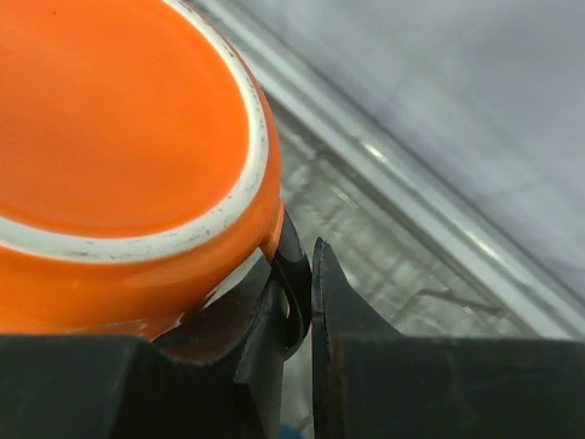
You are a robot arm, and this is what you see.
The spot at (x=558, y=132) is how far from the camera, in inches?

9.0

Could you check which is nearer to the camera, the spot at (x=81, y=272) or the spot at (x=479, y=306)?

spot at (x=81, y=272)

does the spot at (x=276, y=324) sit further than 9 inches away from the lens

no

What's the depth of the spot at (x=560, y=262) in this frame, in inches?

13.9

From the camera, how far is the spot at (x=89, y=38), in inches?

4.1

How far is the spot at (x=89, y=38) from the spot at (x=558, y=132), in inches?

8.5

